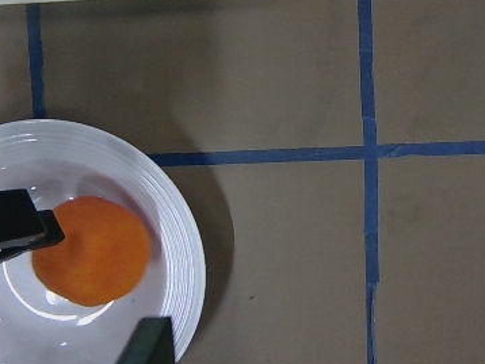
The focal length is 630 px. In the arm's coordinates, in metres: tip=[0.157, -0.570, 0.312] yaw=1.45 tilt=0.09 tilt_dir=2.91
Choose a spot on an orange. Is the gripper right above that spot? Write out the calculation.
Orange: pixel (98, 265)
Where the gripper would land: (329, 166)
Error right in the image: about -0.163 m
Error up in the image: about -0.060 m
Image right, in the arm's axes = (cos(yaw), sin(yaw)) = (cos(1.45), sin(1.45)) = (0.121, 0.993)
Image up, in the arm's axes = (-sin(yaw), cos(yaw)) = (-0.993, 0.121)
Move = error right * image right + error up * image up = -0.163 * (0.121, 0.993) + (-0.060) * (-0.993, 0.121) = (0.040, -0.169) m
Goal = tip + move = (0.157, -0.570) + (0.040, -0.169) = (0.197, -0.739) m
Length of the move = sqrt(0.040^2 + (-0.169)^2) = 0.174 m
Lined up (within 0.02 m)? 0.174 >= 0.02, so no
